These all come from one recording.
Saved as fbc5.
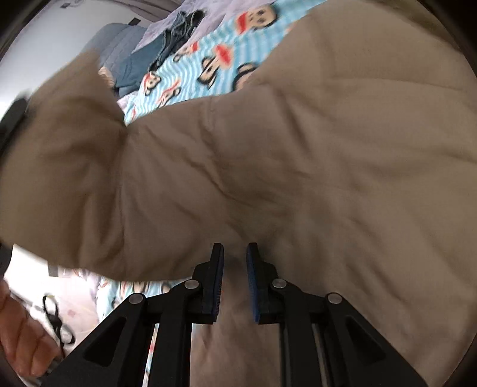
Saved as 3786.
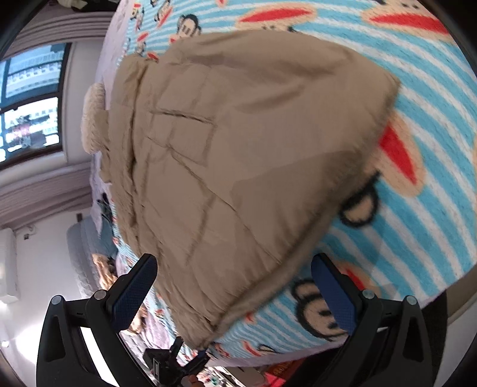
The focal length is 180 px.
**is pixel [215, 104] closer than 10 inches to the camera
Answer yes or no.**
Yes.

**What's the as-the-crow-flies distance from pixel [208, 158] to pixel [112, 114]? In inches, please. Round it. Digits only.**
13

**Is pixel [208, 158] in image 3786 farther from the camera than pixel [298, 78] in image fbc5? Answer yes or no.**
Yes.

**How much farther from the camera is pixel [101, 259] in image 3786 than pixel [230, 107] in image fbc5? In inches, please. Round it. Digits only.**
36

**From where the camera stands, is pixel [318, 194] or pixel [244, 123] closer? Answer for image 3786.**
pixel [318, 194]

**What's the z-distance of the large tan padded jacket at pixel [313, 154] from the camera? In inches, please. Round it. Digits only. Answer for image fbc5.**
4

